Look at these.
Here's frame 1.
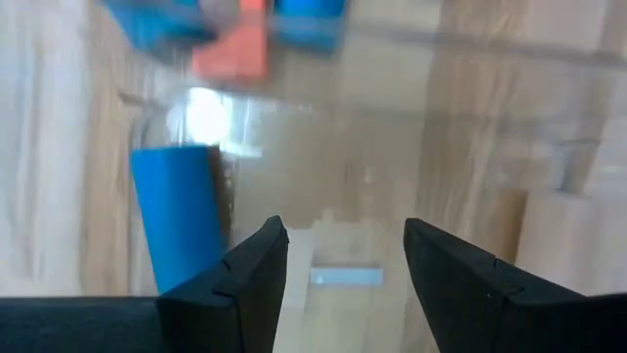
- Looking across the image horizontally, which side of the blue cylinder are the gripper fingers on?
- Right.
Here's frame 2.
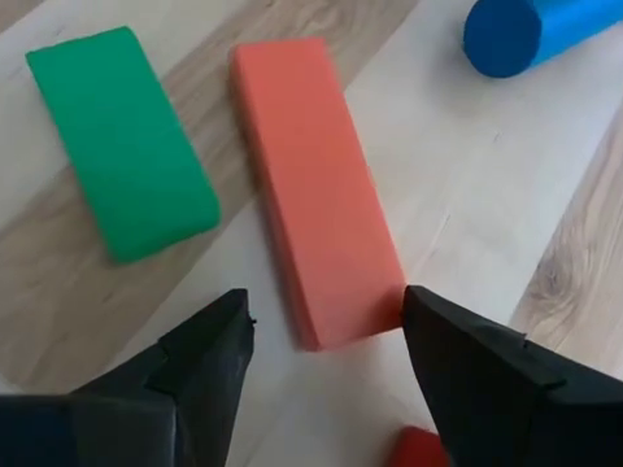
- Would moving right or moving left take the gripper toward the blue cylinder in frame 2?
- Right.
